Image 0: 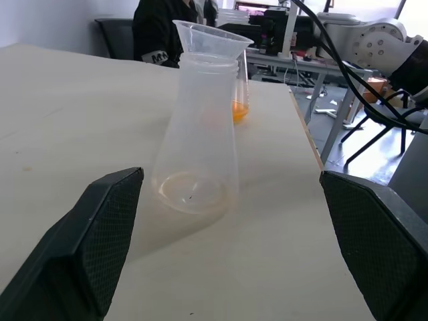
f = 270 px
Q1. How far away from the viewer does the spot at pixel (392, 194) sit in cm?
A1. around 7.1 cm

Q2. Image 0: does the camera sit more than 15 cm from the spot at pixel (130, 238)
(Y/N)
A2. N

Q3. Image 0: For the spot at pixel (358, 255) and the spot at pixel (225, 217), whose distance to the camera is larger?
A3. the spot at pixel (225, 217)

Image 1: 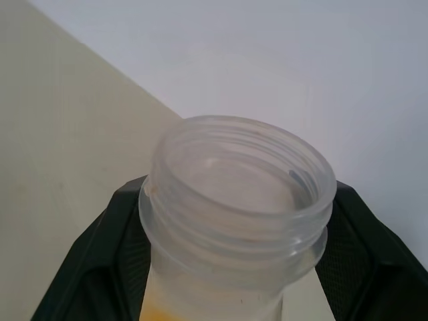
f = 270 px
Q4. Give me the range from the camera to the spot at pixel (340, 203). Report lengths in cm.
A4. around 7.1 cm

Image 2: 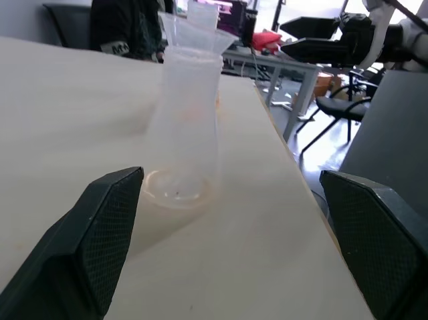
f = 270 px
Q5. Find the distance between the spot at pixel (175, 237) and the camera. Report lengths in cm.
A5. around 20.5 cm

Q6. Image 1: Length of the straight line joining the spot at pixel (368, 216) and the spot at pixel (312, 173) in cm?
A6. around 2.0 cm

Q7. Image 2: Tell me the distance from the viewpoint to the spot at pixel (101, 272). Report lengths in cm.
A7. around 6.6 cm

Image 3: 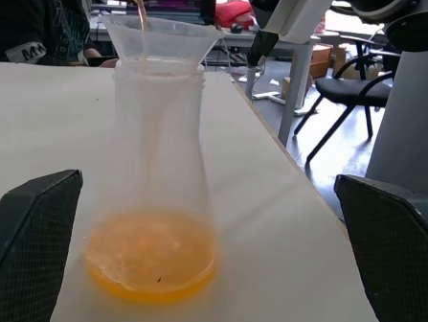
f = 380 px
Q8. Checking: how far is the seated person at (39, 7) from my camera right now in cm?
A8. around 88.2 cm

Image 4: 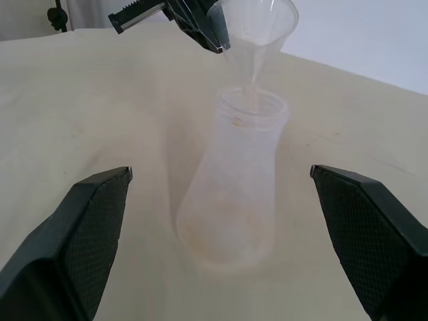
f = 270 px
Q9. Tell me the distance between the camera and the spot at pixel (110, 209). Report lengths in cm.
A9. around 7.9 cm

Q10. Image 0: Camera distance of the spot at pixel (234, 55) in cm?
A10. around 18.9 cm

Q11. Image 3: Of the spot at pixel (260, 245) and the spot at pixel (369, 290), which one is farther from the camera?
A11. the spot at pixel (260, 245)

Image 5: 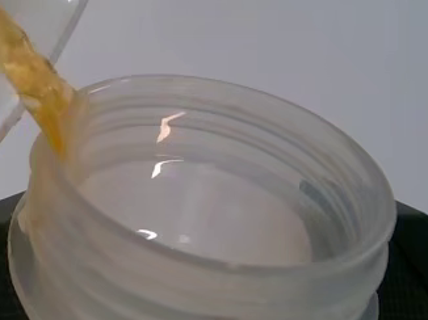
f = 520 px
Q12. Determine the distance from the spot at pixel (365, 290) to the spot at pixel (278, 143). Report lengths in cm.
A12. around 2.7 cm

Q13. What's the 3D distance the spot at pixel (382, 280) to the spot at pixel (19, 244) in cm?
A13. around 5.3 cm

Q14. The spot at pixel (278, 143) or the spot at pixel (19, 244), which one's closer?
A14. the spot at pixel (19, 244)

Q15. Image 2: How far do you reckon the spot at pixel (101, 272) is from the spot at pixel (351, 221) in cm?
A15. around 7.3 cm

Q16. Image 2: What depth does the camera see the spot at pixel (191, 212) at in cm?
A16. around 23.4 cm

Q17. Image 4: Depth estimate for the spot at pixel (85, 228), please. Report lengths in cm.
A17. around 6.3 cm

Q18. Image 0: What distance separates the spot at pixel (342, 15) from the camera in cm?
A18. around 31.6 cm

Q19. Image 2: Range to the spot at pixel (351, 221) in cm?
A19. around 8.1 cm

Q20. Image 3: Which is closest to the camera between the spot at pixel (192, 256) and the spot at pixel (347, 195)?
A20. the spot at pixel (347, 195)

